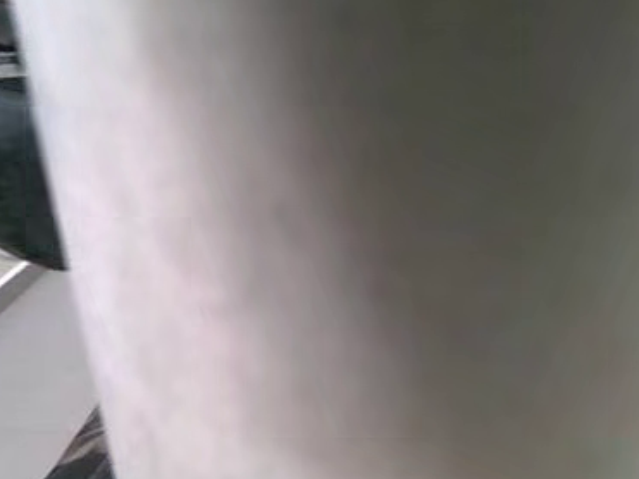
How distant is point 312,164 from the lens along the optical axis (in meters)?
0.04

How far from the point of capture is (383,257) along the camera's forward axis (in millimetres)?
45

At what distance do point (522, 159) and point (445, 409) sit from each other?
18 mm

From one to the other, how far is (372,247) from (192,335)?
0.01 metres

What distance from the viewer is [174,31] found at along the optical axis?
0.04 m

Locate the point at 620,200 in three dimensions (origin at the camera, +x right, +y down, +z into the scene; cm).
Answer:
(1.8, -0.2, 4.3)

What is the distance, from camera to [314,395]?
48 mm

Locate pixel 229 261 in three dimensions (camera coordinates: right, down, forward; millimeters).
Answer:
(-6, 2, 47)

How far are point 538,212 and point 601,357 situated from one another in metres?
0.01

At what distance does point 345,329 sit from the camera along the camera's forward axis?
0.05 metres

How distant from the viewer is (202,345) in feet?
0.16

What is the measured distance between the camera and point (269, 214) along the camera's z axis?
4.5cm

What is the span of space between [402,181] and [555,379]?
17 millimetres

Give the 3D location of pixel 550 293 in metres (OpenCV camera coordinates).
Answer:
(0.015, 0.004, 0.045)

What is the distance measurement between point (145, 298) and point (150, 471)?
1.6cm

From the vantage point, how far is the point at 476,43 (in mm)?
40

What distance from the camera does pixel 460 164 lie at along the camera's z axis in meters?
0.04
